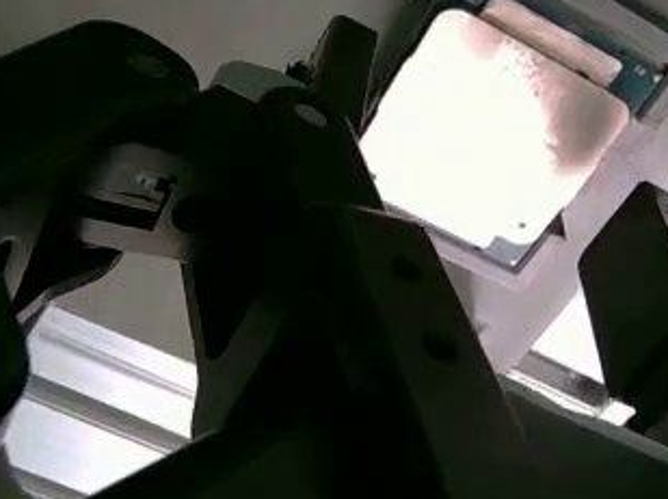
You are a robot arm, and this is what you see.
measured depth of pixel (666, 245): 134 millimeters
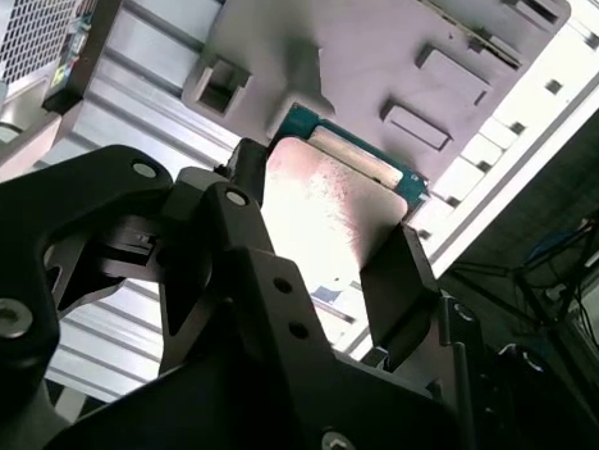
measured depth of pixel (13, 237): 76 millimeters
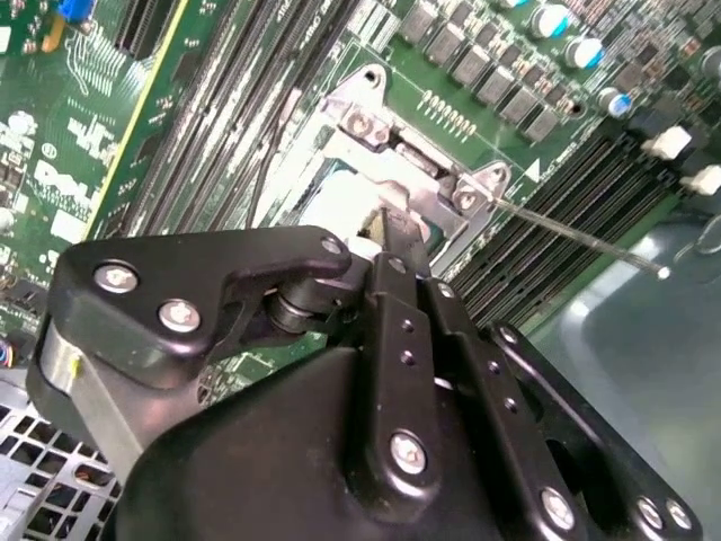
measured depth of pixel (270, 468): 61 millimeters
